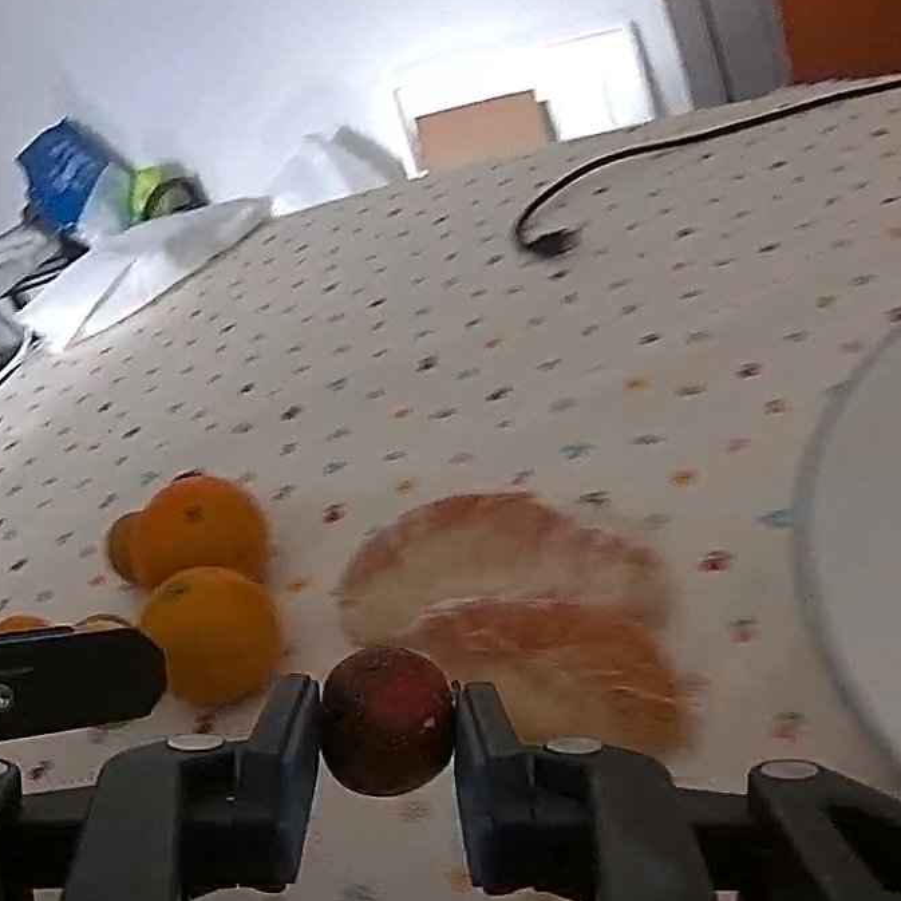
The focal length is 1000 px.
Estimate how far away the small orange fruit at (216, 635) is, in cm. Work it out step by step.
Actual size ≈ 3.8 cm
Opposite edges: (186, 569), (245, 696)
Size in the image = √((245 − 186)² + (696 − 569)²) = 140 px
Distance from the camera = focal length × actual size / size in the image = 1000 × 3.8 / 140 = 27.1 cm
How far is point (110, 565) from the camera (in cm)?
33.3
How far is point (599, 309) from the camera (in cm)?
37.7
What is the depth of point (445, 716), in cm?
12.5
